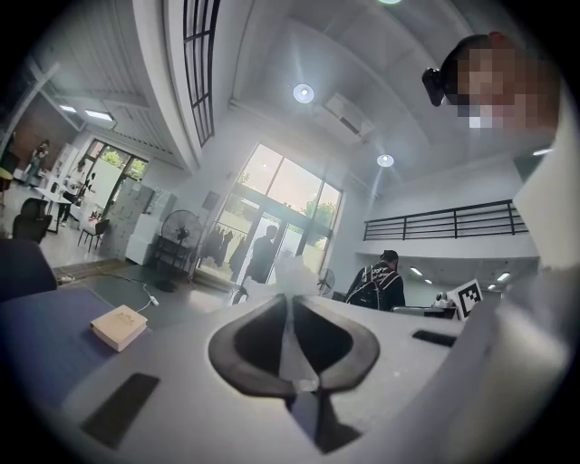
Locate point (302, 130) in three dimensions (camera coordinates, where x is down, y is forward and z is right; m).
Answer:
(-3.123, 3.803, 0.425)

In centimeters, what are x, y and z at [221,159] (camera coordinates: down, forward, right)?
(-181.6, 316.8, -177.0)

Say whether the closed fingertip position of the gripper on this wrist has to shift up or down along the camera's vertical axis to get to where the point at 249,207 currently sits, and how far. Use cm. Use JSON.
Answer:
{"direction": "up", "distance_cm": 63.1}

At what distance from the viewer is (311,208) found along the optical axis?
4518 mm

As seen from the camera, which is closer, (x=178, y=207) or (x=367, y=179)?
(x=178, y=207)

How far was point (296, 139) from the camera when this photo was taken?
3.81m

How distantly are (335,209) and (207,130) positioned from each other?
187.87 inches

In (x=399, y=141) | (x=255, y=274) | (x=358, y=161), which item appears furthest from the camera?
(x=358, y=161)

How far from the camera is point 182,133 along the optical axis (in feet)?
5.60

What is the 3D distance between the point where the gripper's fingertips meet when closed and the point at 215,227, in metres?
3.39

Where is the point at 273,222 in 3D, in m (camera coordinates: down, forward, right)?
(-0.184, 3.934, -0.454)

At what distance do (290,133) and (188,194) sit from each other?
329.1 cm

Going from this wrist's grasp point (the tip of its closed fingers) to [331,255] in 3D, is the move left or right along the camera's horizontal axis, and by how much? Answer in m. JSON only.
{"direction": "right", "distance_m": 1.392}

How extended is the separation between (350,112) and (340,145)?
4.391 feet

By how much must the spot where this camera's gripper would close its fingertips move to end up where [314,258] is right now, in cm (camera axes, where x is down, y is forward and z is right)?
(93.4, 428.8, 81.8)

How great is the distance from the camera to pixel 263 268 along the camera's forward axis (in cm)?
223.8

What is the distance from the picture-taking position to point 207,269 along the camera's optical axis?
9.972 feet

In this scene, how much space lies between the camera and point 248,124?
140.18 inches

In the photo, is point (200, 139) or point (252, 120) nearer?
point (200, 139)

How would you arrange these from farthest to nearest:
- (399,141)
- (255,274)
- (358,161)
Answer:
(358,161), (399,141), (255,274)

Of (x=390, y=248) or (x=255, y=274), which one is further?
(x=390, y=248)

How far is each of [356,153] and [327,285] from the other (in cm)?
446.0

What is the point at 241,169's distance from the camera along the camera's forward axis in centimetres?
340.8

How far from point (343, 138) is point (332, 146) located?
0.54 meters

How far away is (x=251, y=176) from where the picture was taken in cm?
376.6

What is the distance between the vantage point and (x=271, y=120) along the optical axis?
3321 mm

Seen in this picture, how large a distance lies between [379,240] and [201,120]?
6.06 m
